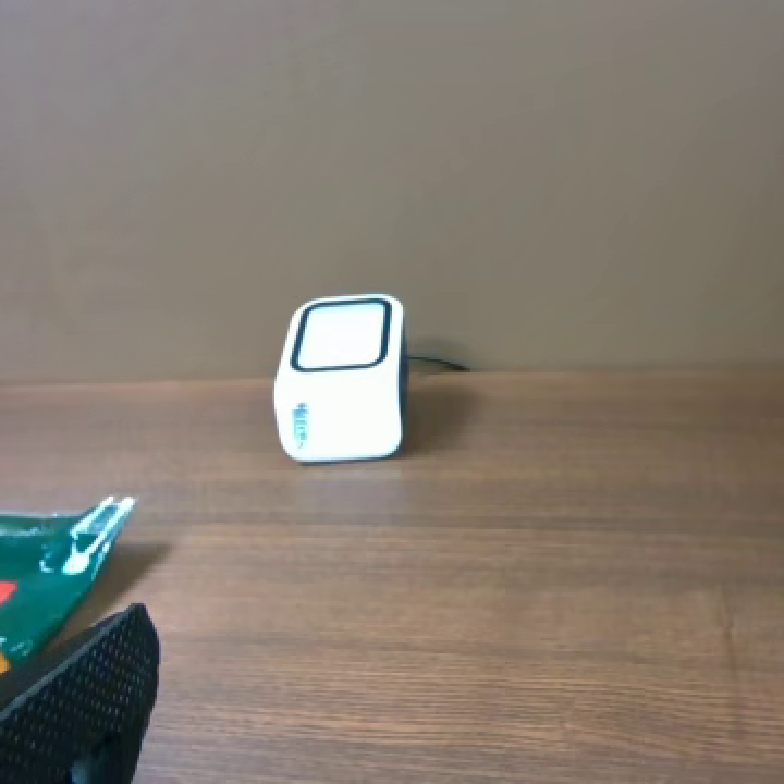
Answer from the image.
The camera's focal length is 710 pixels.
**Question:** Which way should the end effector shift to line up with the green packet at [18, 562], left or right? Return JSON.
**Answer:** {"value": "left"}

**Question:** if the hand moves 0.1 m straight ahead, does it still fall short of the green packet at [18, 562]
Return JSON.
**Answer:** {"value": true}

